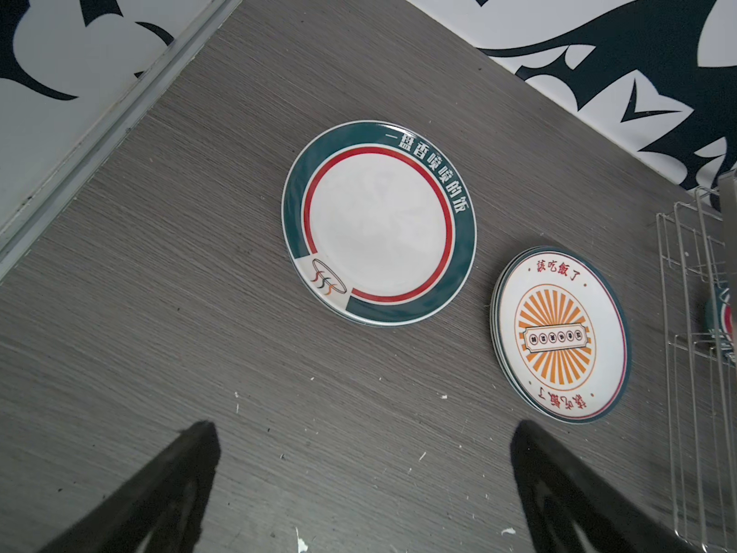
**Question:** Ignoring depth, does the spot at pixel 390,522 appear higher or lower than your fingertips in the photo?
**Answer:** Lower.

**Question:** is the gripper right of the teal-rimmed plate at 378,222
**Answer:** No.

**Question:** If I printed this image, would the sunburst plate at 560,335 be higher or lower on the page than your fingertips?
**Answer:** Higher.

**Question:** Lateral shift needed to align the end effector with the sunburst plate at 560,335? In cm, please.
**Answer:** Right 23.1cm.

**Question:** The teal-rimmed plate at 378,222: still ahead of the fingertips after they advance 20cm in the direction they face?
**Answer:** Yes.

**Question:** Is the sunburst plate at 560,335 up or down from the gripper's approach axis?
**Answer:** Down.

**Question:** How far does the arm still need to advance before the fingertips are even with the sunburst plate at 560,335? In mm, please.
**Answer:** Around 219mm.

